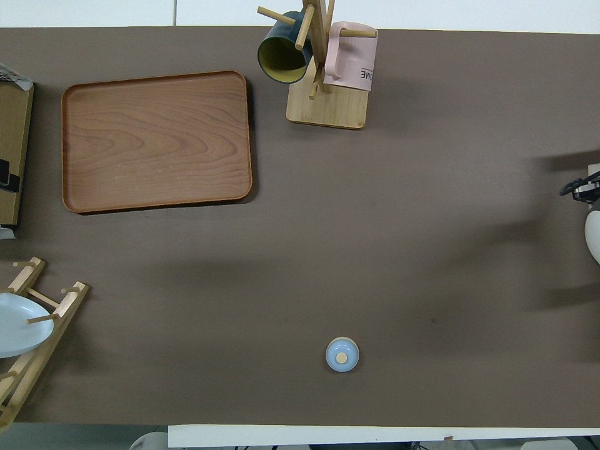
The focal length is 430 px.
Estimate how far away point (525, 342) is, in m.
0.839
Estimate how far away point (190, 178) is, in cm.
84.9
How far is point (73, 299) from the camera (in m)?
0.814
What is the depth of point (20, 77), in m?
0.854
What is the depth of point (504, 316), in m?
0.841
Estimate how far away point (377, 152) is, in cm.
86.9
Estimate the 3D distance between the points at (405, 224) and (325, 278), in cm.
19.2
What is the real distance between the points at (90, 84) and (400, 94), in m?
0.636
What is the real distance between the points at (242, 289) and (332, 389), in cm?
25.9
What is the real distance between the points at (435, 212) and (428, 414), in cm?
38.9
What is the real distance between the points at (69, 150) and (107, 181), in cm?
10.0
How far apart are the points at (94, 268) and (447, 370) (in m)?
0.721
